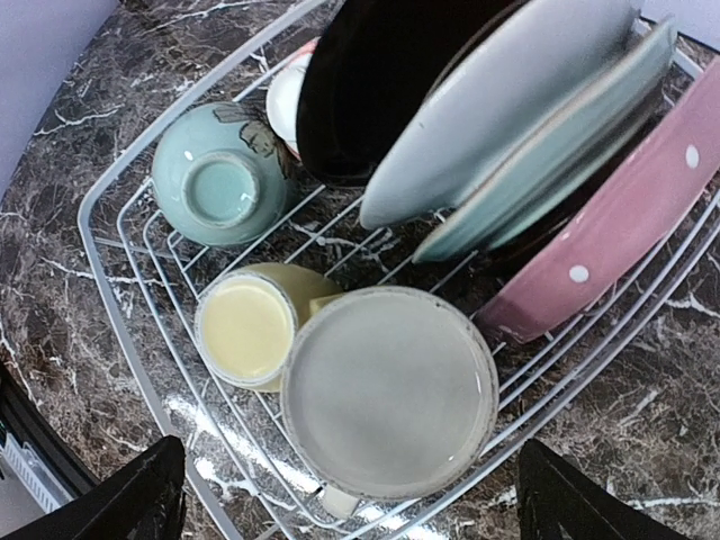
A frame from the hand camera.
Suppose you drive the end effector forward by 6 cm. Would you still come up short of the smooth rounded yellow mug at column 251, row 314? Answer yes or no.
Yes.
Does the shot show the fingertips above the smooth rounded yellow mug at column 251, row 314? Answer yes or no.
No.
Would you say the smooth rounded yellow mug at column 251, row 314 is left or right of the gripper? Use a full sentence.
Compared with the jaws, the smooth rounded yellow mug at column 251, row 314 is off to the left.
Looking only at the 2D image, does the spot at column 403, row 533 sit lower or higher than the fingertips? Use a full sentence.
In the 2D image, the spot at column 403, row 533 appears lower than the fingertips.
